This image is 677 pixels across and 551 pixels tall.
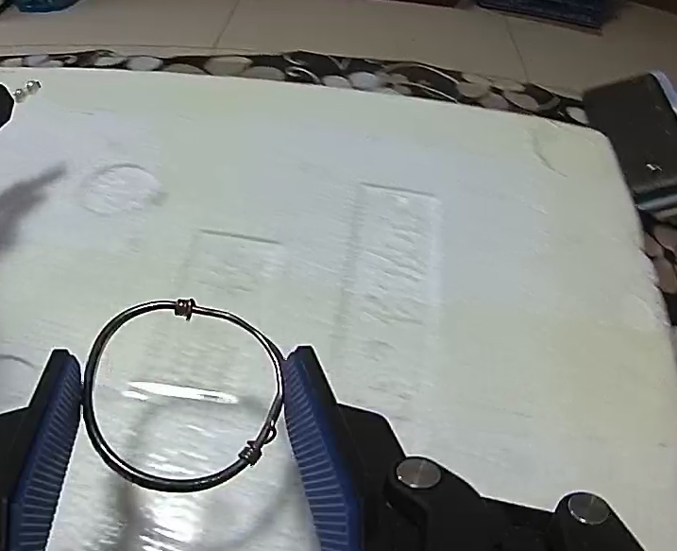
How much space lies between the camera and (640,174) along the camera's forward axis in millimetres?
372

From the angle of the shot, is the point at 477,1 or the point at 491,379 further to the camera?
the point at 477,1

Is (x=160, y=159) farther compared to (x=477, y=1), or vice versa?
(x=477, y=1)

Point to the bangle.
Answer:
(185, 394)

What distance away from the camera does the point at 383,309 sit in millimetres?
185

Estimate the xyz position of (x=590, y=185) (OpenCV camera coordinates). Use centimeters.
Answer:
(11.3, -3.6, 23.8)

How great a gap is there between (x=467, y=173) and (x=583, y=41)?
1620 mm

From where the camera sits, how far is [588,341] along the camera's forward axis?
0.18m

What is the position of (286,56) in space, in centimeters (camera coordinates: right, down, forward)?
(-3.9, -18.6, 47.3)

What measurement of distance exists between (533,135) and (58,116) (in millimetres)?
223

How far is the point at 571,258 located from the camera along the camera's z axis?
208 mm

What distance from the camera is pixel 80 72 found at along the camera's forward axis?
0.27 m

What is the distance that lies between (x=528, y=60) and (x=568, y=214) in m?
1.37

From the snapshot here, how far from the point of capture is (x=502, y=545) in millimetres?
73

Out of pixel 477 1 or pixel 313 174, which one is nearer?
pixel 313 174

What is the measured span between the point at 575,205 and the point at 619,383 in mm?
82

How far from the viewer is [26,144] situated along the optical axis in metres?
0.23

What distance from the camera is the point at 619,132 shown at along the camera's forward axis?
40.7cm
